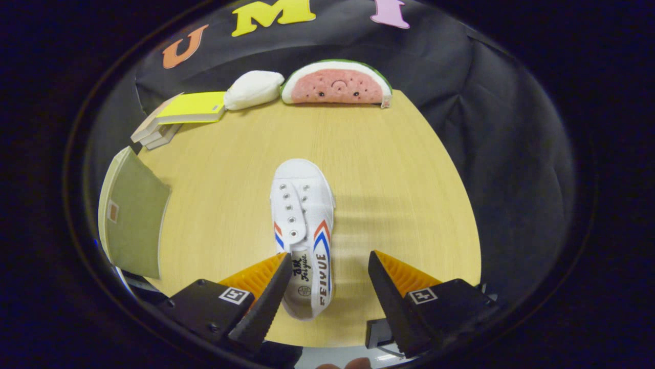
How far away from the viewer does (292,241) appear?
161 millimetres

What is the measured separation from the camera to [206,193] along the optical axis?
0.246 meters

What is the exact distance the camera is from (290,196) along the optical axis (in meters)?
0.190

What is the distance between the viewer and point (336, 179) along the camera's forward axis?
26.7cm

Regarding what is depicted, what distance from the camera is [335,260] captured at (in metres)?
0.195

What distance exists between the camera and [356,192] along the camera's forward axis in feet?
0.830

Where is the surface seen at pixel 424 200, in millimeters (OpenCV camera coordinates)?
(155, 23, 246)

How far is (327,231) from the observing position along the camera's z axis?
17.7 cm

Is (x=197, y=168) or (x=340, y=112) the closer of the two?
(x=197, y=168)

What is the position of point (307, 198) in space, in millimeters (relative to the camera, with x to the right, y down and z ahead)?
(-29, 13, 193)

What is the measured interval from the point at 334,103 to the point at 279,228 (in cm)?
42.6

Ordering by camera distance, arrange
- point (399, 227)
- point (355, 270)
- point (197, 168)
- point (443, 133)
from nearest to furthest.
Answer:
point (355, 270)
point (399, 227)
point (197, 168)
point (443, 133)

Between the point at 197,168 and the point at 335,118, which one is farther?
the point at 335,118

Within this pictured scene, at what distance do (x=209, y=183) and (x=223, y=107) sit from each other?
326 mm

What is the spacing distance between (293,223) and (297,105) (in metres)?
0.412

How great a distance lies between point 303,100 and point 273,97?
10.6 centimetres

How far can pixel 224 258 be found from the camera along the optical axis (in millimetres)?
184

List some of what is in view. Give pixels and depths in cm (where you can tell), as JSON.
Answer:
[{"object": "open box", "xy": [134, 218]}, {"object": "white pillow", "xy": [253, 89], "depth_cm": 33.4}, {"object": "white shoe", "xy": [303, 225], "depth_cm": 17.0}, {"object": "watermelon cushion", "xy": [337, 84], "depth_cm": 33.2}, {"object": "wooden table", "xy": [389, 169], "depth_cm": 28.3}]
